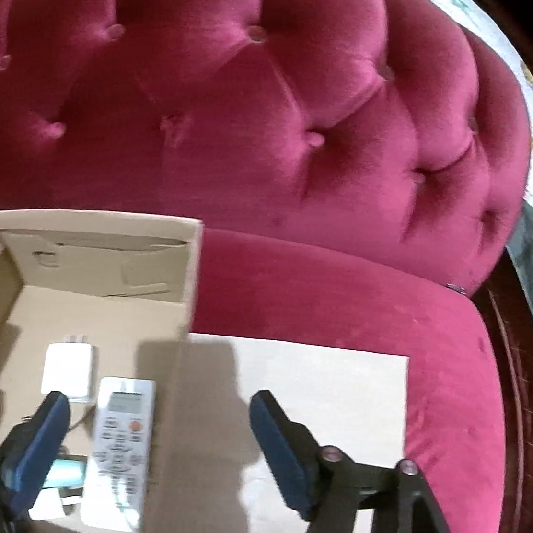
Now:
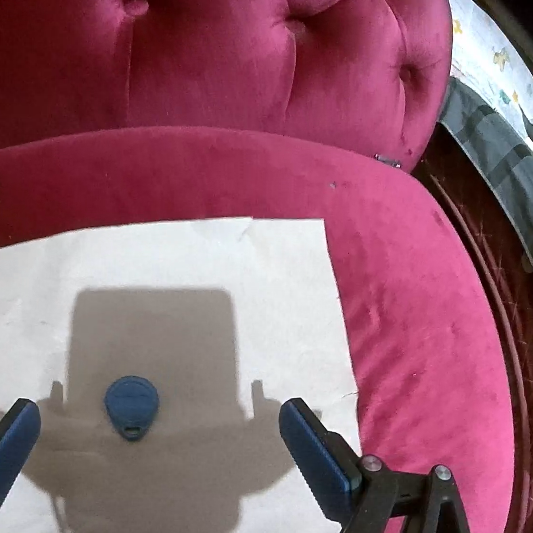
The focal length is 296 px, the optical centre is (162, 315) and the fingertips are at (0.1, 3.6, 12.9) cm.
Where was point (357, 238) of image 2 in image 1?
[423, 364]
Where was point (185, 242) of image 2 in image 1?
[332, 361]
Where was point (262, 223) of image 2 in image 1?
[371, 355]
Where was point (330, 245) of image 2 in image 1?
[407, 369]
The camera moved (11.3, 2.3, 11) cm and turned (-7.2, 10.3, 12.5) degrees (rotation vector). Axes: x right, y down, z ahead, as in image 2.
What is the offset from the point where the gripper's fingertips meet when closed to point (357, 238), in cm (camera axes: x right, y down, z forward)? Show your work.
In image 1: (423, 364)
Lens distortion: too large to triangulate
Depth by eye ≈ 19.9 cm
Right of the camera ≈ 16.1 cm
Down from the camera ≈ -6.3 cm
From the fingertips = (right, down, depth) − fingertips = (16.1, -6.3, 19.9) − (0.1, 3.6, 12.9) = (16.0, -9.9, 7.0) cm
Is that point where the fingertips would close? no
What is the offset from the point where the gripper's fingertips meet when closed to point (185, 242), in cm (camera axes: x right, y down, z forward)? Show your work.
In image 1: (332, 361)
Lens distortion: too large to triangulate
Depth by eye ≈ 18.2 cm
Right of the camera = (x − centre x) × depth / focal length = (185 − 162) × 18.2 / 296 = 1.4 cm
Down from the camera = (y − centre y) × depth / focal length = (242 − 315) × 18.2 / 296 = -4.5 cm
From the fingertips = (right, down, depth) − fingertips = (1.4, -4.5, 18.2) − (0.1, 3.6, 12.9) = (1.3, -8.1, 5.3) cm
Is that point where the fingertips would close? no
